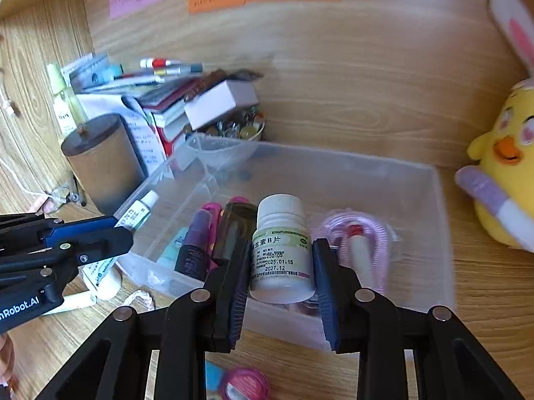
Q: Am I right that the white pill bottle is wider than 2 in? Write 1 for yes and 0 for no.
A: 0
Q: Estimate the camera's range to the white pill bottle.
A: It's about 3.9 in away.
